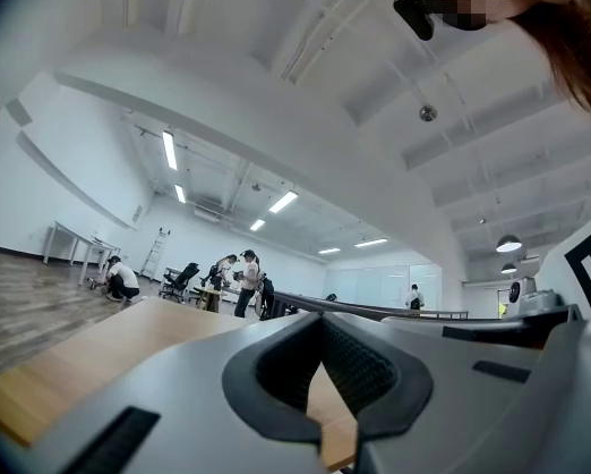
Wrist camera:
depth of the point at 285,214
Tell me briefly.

Looks like 5.95 metres.

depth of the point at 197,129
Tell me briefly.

Looks like 1.42 metres.

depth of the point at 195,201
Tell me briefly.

Looks like 5.73 metres.

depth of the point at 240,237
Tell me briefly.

Looks like 6.46 metres.

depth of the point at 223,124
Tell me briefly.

Looks like 1.43 metres.

